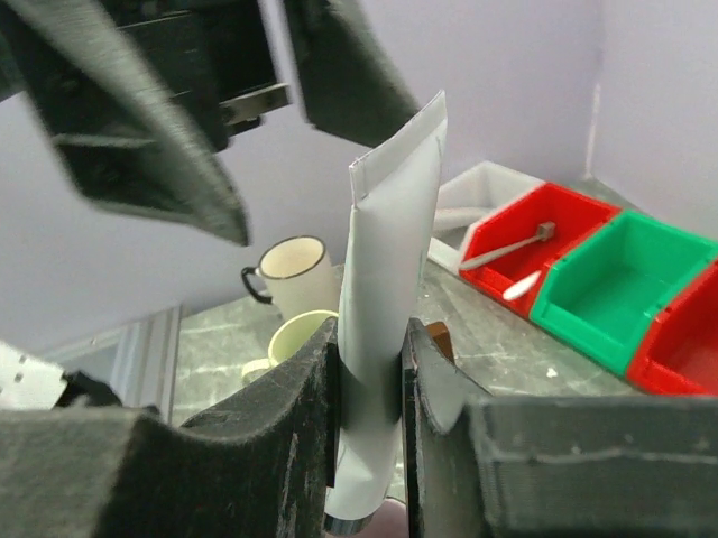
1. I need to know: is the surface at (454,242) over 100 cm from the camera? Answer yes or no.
no
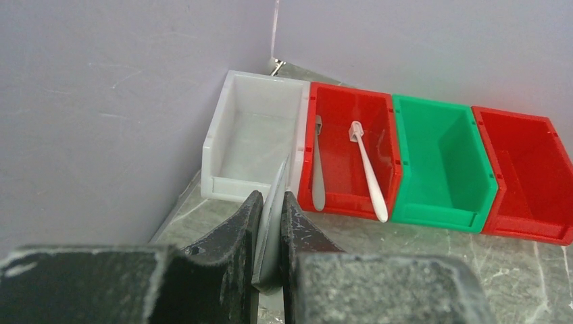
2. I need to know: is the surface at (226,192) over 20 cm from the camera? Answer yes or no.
yes
